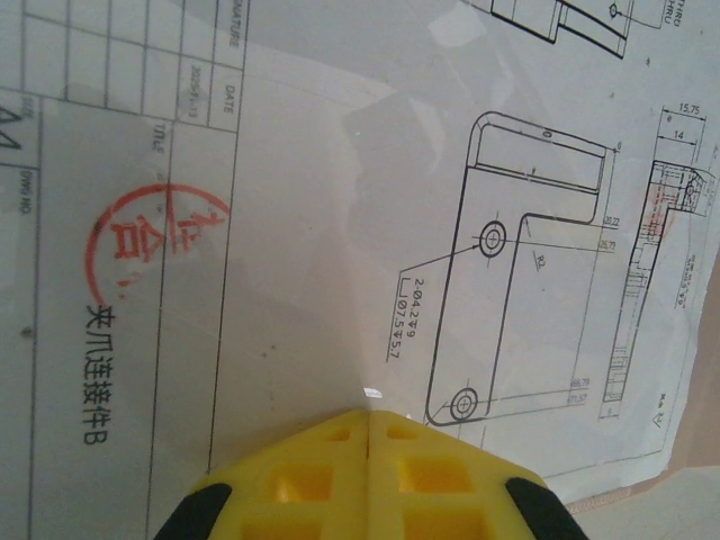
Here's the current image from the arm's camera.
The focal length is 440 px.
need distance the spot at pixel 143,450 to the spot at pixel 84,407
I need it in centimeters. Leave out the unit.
1.2

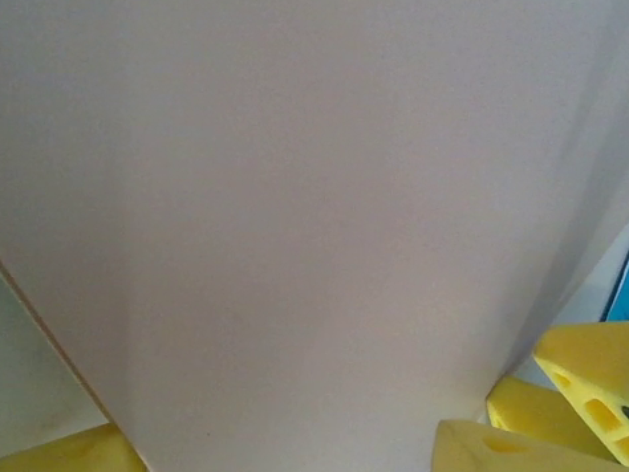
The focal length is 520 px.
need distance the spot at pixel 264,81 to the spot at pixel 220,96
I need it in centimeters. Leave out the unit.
1.1

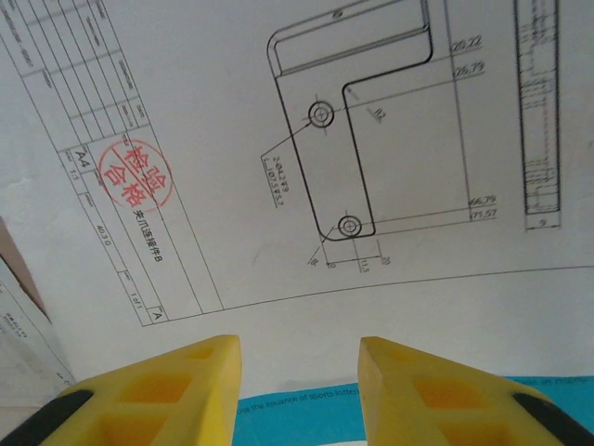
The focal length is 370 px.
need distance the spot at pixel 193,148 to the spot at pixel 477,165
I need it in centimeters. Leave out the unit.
8.8

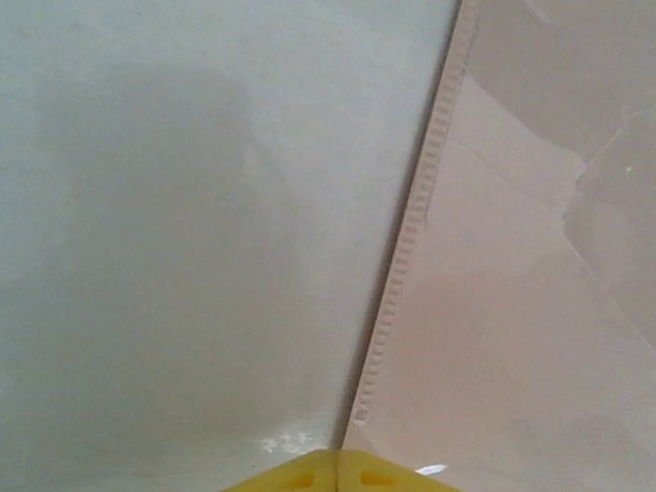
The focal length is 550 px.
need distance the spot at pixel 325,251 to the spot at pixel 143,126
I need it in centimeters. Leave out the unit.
3.8

